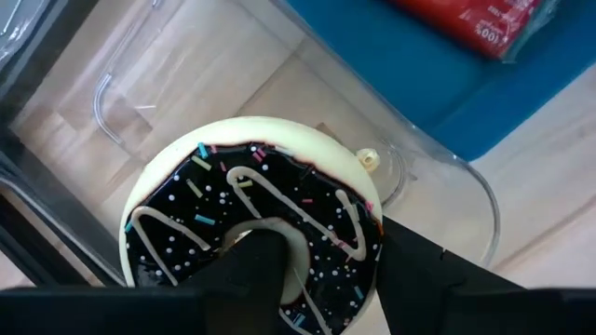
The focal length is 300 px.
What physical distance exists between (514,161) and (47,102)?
364 millimetres

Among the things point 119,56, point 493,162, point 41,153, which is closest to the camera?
point 493,162

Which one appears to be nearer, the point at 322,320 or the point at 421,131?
the point at 322,320

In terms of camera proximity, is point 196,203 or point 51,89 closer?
point 196,203

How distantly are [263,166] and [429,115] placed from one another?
6.51 inches

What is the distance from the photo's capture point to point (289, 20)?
20.9 cm

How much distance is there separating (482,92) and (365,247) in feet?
0.540

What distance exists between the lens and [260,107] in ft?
0.733

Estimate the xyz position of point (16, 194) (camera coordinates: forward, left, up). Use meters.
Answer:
(0.252, 0.240, -0.020)

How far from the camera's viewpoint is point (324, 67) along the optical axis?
0.693 ft

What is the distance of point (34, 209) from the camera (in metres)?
0.252

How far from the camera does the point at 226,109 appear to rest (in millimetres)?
227

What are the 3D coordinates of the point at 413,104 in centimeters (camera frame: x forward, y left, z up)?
(20.5, -7.7, 4.5)

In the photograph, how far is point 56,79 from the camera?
245 mm

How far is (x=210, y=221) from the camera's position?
0.257 feet

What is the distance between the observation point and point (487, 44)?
6.92 inches

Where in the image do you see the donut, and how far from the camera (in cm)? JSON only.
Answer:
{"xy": [220, 197], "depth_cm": 7.7}

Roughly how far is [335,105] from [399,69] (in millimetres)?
49
